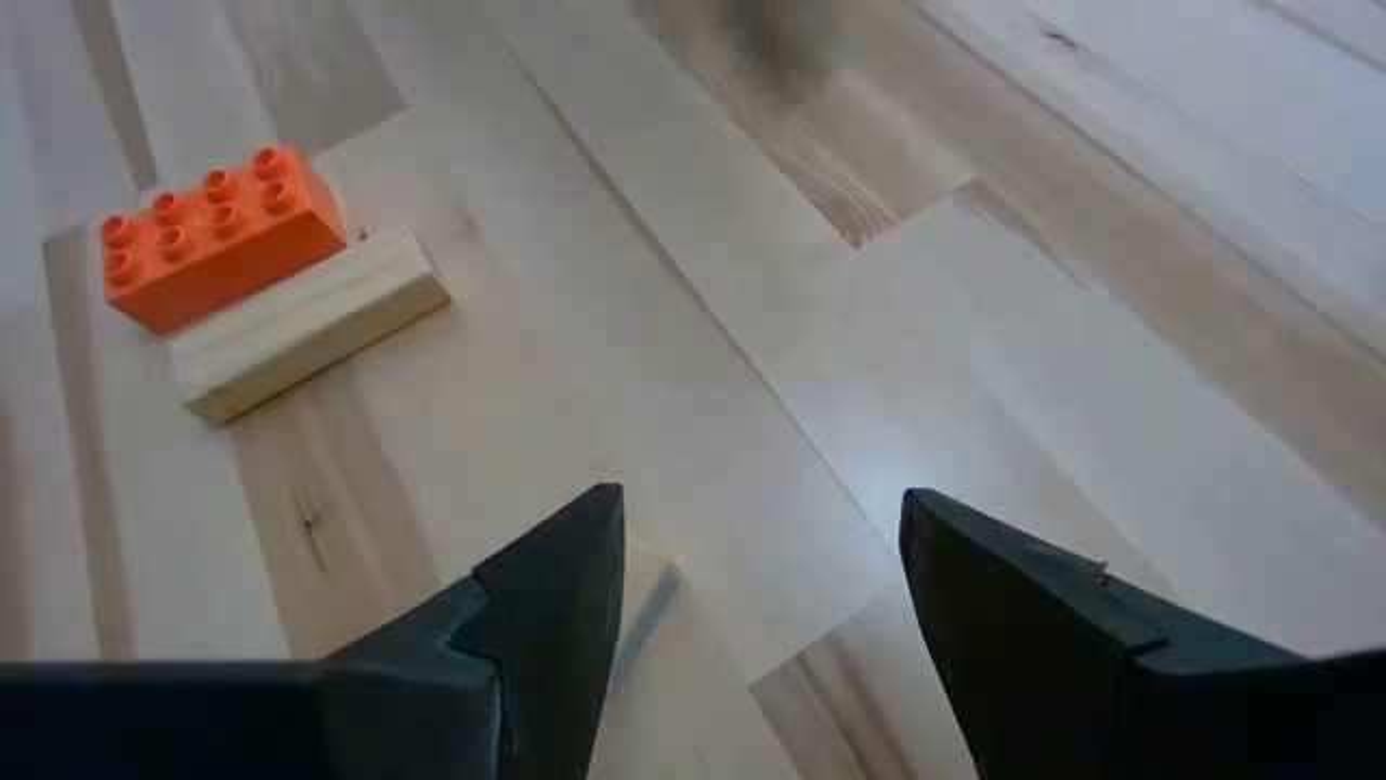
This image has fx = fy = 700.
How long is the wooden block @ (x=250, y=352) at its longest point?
Roughly 75mm.
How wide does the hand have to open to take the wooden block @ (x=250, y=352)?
About 27mm.
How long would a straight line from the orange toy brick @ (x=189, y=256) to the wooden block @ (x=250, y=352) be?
Somewhere around 41mm.
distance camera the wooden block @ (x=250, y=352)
Estimated at 191mm.
